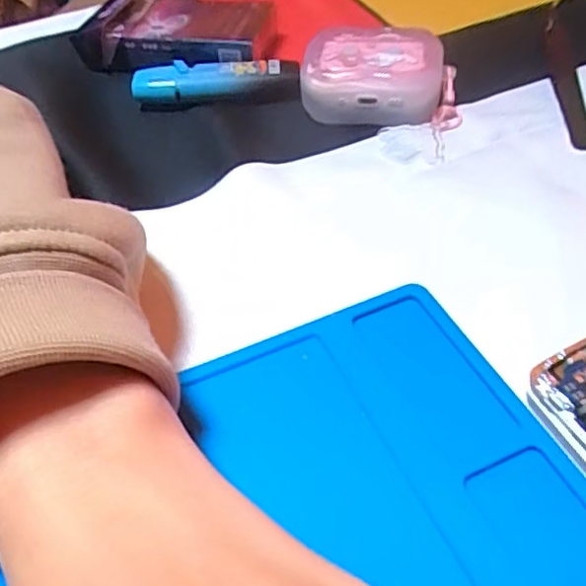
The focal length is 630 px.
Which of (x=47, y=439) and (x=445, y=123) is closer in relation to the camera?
(x=47, y=439)

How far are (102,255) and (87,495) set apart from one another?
64 mm

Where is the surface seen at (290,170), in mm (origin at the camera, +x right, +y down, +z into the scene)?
(-1, -55, 279)

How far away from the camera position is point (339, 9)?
412mm

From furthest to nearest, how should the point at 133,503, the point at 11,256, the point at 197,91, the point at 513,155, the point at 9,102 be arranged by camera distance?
the point at 197,91
the point at 513,155
the point at 9,102
the point at 11,256
the point at 133,503

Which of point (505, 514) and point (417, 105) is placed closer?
point (505, 514)

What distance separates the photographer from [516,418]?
7.01 inches

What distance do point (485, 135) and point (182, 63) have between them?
15.4 cm

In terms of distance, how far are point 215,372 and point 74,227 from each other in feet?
0.214

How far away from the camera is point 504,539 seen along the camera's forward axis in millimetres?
160

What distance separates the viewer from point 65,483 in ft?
0.449

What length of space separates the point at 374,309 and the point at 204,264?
0.394 feet

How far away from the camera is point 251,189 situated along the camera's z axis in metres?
0.278

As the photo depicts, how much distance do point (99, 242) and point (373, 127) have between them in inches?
6.36

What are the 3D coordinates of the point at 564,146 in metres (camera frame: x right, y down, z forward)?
(0.119, -0.064, 0.273)

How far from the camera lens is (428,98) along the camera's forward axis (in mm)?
284

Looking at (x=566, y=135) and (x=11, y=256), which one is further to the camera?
(x=566, y=135)

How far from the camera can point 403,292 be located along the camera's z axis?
215mm

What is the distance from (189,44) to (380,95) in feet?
0.373

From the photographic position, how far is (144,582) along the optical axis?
117 mm

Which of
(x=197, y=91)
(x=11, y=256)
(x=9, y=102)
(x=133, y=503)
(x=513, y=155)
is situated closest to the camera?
(x=133, y=503)

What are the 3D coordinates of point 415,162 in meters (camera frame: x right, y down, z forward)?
(0.053, -0.056, 0.270)

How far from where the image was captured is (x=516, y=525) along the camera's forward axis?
0.162 meters
